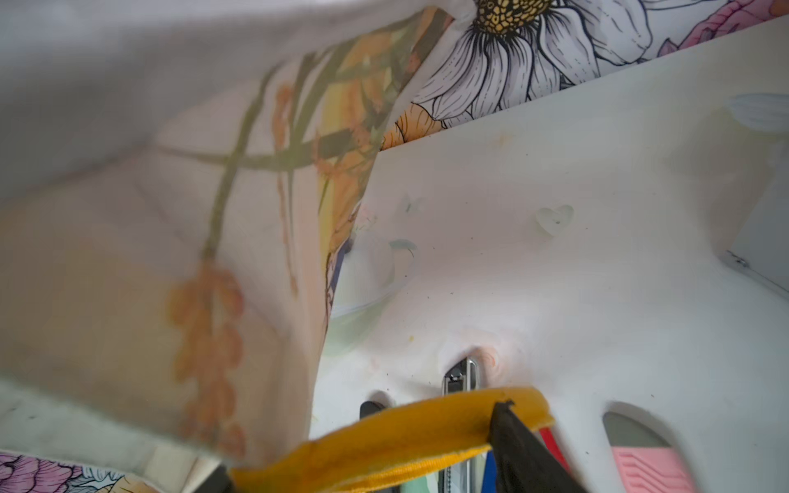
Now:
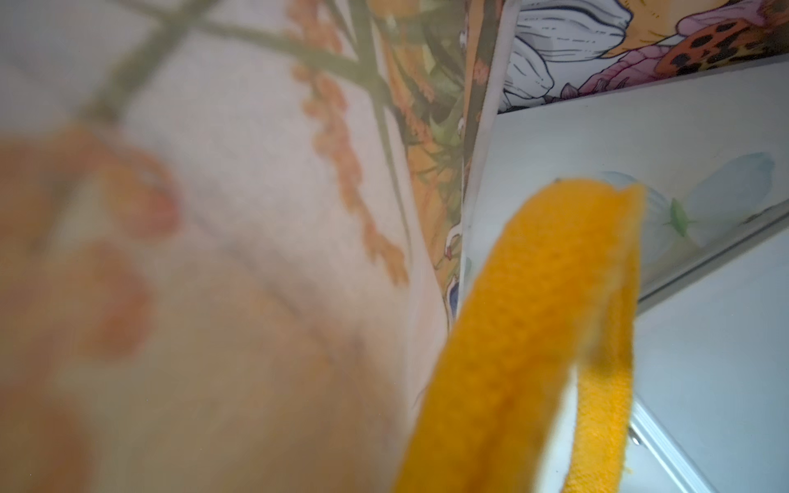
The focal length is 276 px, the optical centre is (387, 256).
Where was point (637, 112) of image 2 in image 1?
out of view
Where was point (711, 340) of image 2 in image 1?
out of view
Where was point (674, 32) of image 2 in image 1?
out of view
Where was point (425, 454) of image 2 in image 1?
moved
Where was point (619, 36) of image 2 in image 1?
out of view
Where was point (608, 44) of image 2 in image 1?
out of view
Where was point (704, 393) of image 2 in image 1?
out of view
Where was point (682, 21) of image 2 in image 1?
out of view
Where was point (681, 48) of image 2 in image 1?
out of view
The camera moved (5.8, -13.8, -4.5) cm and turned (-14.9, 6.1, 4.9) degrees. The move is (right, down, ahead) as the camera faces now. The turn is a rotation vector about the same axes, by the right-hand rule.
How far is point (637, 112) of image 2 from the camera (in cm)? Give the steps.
In image 1: out of view, so can't triangulate
Depth: about 26.3 cm
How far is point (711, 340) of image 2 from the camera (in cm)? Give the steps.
In image 1: out of view, so can't triangulate
Depth: about 20.9 cm
